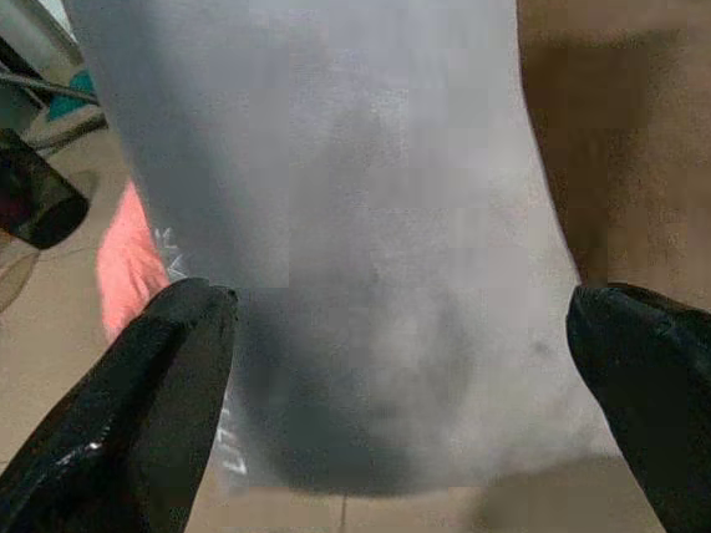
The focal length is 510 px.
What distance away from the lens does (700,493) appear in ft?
0.219

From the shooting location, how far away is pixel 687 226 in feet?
1.014

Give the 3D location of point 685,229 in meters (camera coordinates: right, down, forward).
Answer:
(0.208, -0.023, 0.309)

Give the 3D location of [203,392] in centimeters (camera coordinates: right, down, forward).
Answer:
(-2.5, 2.1, 8.4)

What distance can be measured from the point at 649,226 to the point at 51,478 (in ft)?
1.130

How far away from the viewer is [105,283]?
596mm

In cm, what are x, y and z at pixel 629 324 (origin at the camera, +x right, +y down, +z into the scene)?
(4.5, 1.0, 8.1)

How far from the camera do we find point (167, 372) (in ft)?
0.222

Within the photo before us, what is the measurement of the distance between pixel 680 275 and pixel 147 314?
1.082ft

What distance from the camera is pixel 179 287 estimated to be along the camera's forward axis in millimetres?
92

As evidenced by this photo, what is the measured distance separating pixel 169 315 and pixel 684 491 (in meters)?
0.080

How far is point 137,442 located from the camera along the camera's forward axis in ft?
0.203

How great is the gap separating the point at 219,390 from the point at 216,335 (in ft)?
0.044

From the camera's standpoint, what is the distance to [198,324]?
78mm

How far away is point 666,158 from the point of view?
32.5cm

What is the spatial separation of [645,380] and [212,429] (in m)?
0.075

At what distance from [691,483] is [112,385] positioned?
8.0cm

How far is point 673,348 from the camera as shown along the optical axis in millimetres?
70
